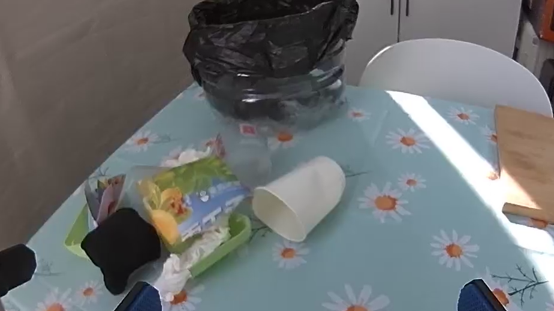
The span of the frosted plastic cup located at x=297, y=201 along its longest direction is 4in.
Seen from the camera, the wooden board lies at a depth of 17in.
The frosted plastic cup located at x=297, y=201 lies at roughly 15in from the camera.
